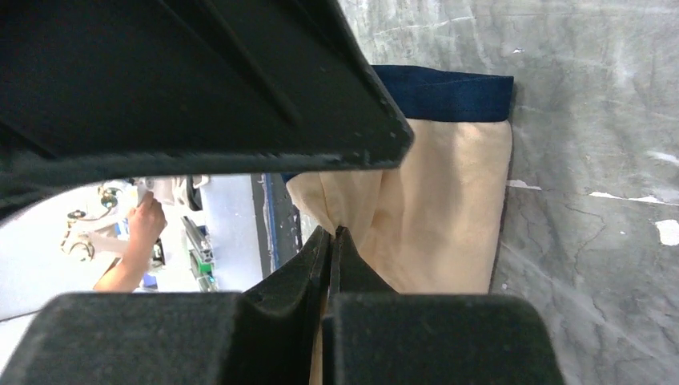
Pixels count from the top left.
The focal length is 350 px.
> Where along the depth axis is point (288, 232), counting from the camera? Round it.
35 cm
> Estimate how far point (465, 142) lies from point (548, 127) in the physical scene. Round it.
3 cm
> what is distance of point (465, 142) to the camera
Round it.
13 cm
